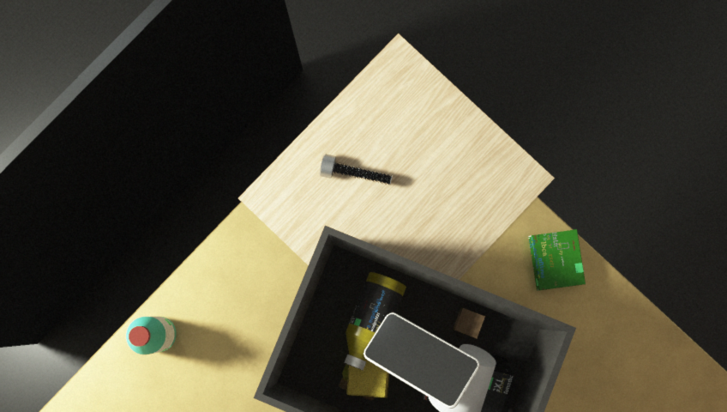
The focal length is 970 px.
Measured from the camera, the block located at (468, 323) is 1.5 metres away.
In camera coordinates, the bolt located at (333, 166) has a depth of 1.6 metres.
In this image, the depth of the bottle located at (371, 314) is roughly 1.4 metres.
A straight line from the bottle located at (371, 314) to the block located at (468, 323) would be 0.2 metres long.
The distance from the camera to the spot at (669, 241) exceeds that to the spot at (360, 274) by 0.9 metres.
The estimated depth of the spot at (306, 286) from the camera is 1.4 metres.
